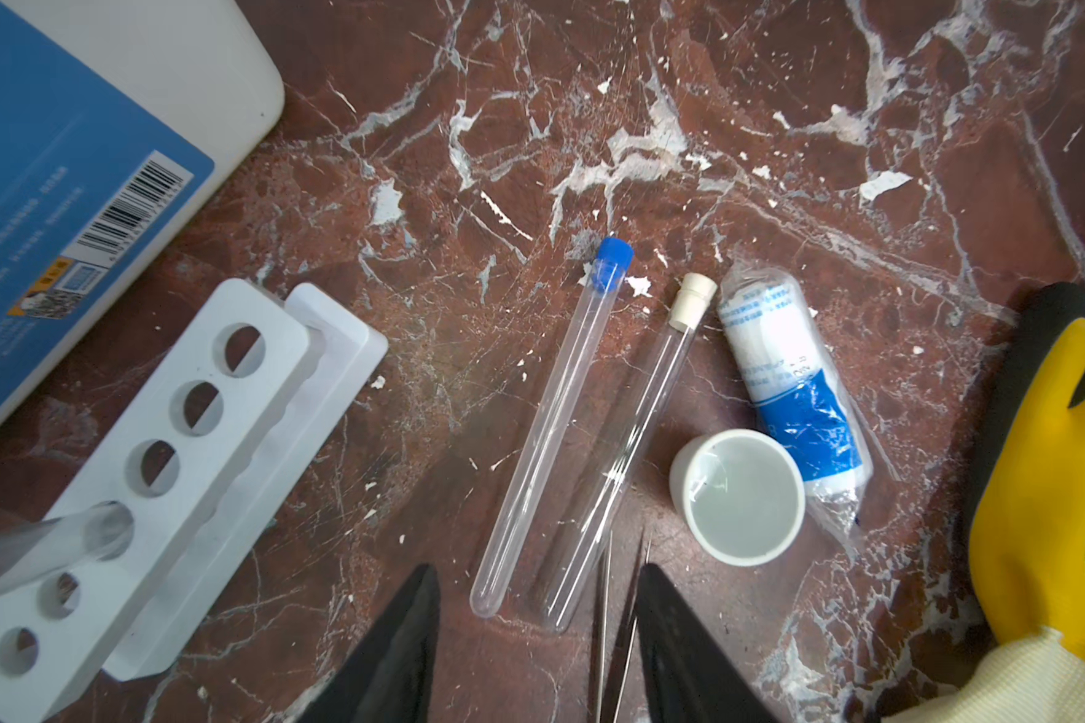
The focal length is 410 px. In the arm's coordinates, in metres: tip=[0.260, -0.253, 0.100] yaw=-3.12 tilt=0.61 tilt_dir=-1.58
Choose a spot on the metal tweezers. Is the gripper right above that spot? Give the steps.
Metal tweezers: pixel (603, 623)
Spot straight below the gripper: (530, 509)
Gap right in the picture ≈ 0.033 m
Gap up in the picture ≈ -0.047 m
Picture right, in the arm's axes = (cos(yaw), sin(yaw)) = (cos(-3.12), sin(-3.12)) = (-1.000, -0.022)
Picture up, in the arm's axes = (-sin(yaw), cos(yaw)) = (0.022, -1.000)
Move = gap right × picture right + gap up × picture up = 0.033 × (-1.000, -0.022) + (-0.047) × (0.022, -1.000) = (-0.034, 0.046) m
Goal = tip + move = (0.260, -0.253) + (-0.034, 0.046) = (0.226, -0.207) m
Length of the move = √((-0.034)² + 0.046²) = 0.057 m
Lined up (within 0.02 m)? 0.057 ≥ 0.02, so no
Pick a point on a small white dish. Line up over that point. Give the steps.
Small white dish: pixel (740, 496)
Spot straight below the gripper: (530, 509)
Gap right in the picture ≈ 0.084 m
Gap up in the picture ≈ 0.007 m
Picture right, in the arm's axes = (cos(yaw), sin(yaw)) = (cos(-3.12), sin(-3.12)) = (-1.000, -0.022)
Picture up, in the arm's axes = (-sin(yaw), cos(yaw)) = (0.022, -1.000)
Move = gap right × picture right + gap up × picture up = 0.084 × (-1.000, -0.022) + 0.007 × (0.022, -1.000) = (-0.084, -0.009) m
Goal = tip + move = (0.260, -0.253) + (-0.084, -0.009) = (0.176, -0.262) m
Length of the move = √((-0.084)² + (-0.009)²) = 0.084 m
Lined up before the move (within 0.02 m)? 0.084 ≥ 0.02, so no
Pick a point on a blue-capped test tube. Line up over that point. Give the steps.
Blue-capped test tube: pixel (551, 425)
Spot straight below the gripper: (530, 509)
Gap right in the picture ≈ 0.010 m
Gap up in the picture ≈ 0.034 m
Picture right, in the arm's axes = (cos(yaw), sin(yaw)) = (cos(-3.12), sin(-3.12)) = (-1.000, -0.022)
Picture up, in the arm's axes = (-sin(yaw), cos(yaw)) = (0.022, -1.000)
Move = gap right × picture right + gap up × picture up = 0.010 × (-1.000, -0.022) + 0.034 × (0.022, -1.000) = (-0.009, -0.034) m
Goal = tip + move = (0.260, -0.253) + (-0.009, -0.034) = (0.251, -0.287) m
Length of the move = √((-0.009)² + (-0.034)²) = 0.035 m
Lined up before the move (within 0.02 m)? 0.035 ≥ 0.02, so no
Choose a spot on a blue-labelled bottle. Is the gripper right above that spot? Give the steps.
Blue-labelled bottle: pixel (787, 381)
Spot straight below the gripper: (530, 509)
Gap right in the picture ≈ 0.102 m
Gap up in the picture ≈ 0.050 m
Picture right, in the arm's axes = (cos(yaw), sin(yaw)) = (cos(-3.12), sin(-3.12)) = (-1.000, -0.022)
Picture up, in the arm's axes = (-sin(yaw), cos(yaw)) = (0.022, -1.000)
Move = gap right × picture right + gap up × picture up = 0.102 × (-1.000, -0.022) + 0.050 × (0.022, -1.000) = (-0.101, -0.052) m
Goal = tip + move = (0.260, -0.253) + (-0.101, -0.052) = (0.159, -0.305) m
Length of the move = √((-0.101)² + (-0.052)²) = 0.114 m
Lined up (within 0.02 m)? 0.114 ≥ 0.02, so no
